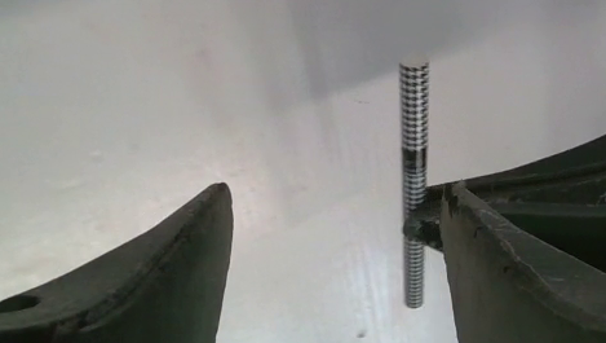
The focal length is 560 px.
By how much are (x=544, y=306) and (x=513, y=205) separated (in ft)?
0.423

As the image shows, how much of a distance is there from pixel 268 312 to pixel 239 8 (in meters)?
0.151

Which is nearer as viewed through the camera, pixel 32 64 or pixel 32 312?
pixel 32 312

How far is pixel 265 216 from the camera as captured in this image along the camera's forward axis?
0.266 metres

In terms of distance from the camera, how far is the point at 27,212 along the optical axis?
0.205 meters

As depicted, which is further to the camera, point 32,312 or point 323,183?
point 323,183

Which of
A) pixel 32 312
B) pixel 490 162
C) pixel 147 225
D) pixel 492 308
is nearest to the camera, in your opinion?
pixel 32 312

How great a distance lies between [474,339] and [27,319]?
0.080 m

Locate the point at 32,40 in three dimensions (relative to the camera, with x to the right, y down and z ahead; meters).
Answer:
(-0.089, -0.044, 0.187)

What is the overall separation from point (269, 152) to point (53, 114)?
0.303ft

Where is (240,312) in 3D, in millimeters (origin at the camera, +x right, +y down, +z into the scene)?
(-29, 67, 277)

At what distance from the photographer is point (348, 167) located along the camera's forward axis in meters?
0.287

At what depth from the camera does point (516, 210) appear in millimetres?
188

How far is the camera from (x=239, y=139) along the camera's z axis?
244mm

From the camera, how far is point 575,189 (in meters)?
0.184

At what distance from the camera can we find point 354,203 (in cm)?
29.7

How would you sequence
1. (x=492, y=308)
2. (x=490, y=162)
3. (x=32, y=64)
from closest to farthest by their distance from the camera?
(x=492, y=308) < (x=32, y=64) < (x=490, y=162)

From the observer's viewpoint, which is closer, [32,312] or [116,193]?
[32,312]

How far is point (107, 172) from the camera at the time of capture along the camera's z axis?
21.7 centimetres

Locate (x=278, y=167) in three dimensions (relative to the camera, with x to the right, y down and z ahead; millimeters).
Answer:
(-11, -2, 261)

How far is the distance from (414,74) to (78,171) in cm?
12.7

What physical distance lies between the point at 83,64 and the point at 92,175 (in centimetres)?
4.2

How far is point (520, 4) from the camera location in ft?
1.068
